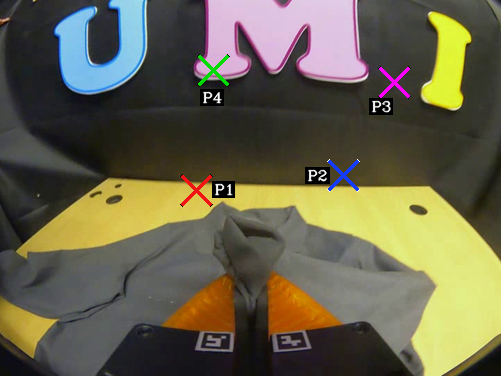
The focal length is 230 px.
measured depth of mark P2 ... 57.4 cm
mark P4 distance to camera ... 39.2 cm
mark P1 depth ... 60.9 cm
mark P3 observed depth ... 36.8 cm
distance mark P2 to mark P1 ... 41.2 cm
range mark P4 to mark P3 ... 40.1 cm
